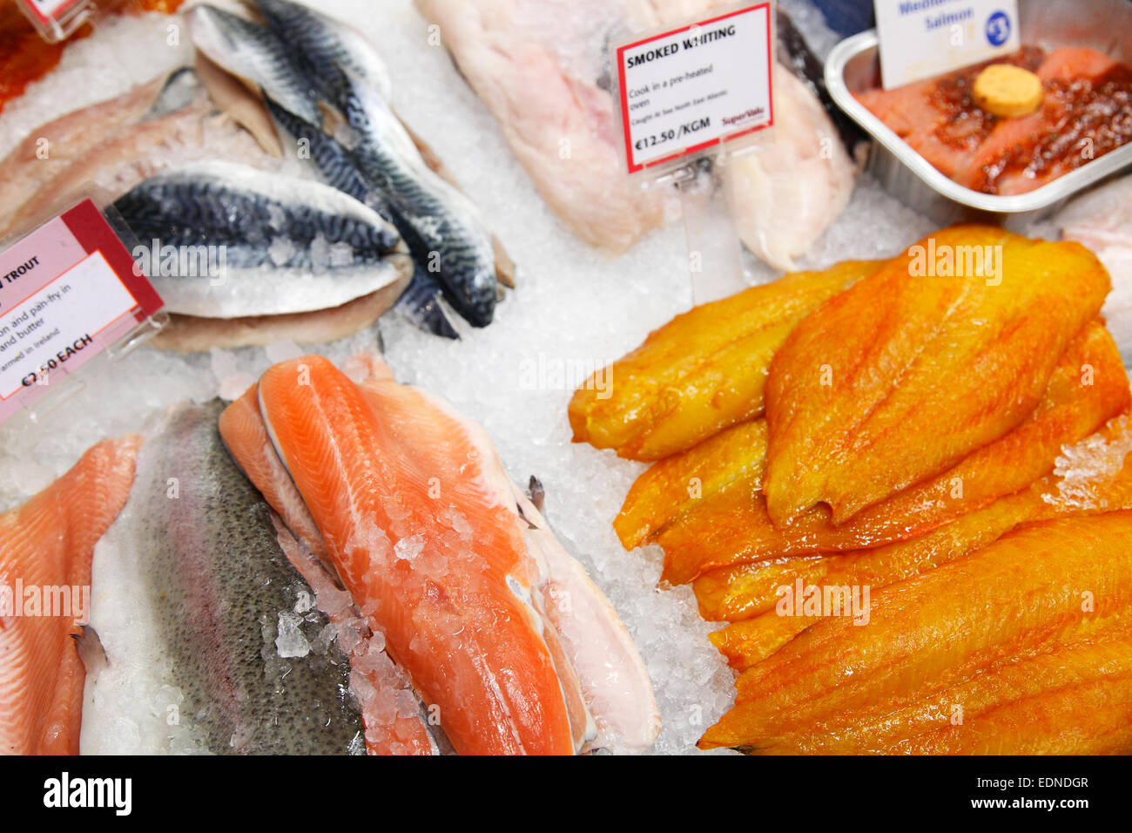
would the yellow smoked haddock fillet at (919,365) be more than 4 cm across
yes
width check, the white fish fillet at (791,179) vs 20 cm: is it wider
no
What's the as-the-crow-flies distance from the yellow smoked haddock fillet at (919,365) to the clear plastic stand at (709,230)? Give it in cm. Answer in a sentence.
The segment joining the yellow smoked haddock fillet at (919,365) and the clear plastic stand at (709,230) has a length of 18.0 cm.
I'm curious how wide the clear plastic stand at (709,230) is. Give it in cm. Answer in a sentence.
Measured across, the clear plastic stand at (709,230) comes to 3.1 cm.
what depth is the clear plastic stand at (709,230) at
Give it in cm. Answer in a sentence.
Seen from the camera, the clear plastic stand at (709,230) lies at a depth of 69.7 cm.
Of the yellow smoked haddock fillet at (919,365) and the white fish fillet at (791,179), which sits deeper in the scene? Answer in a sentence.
In terms of distance to the camera, between the yellow smoked haddock fillet at (919,365) and the white fish fillet at (791,179) the larger belongs to the white fish fillet.
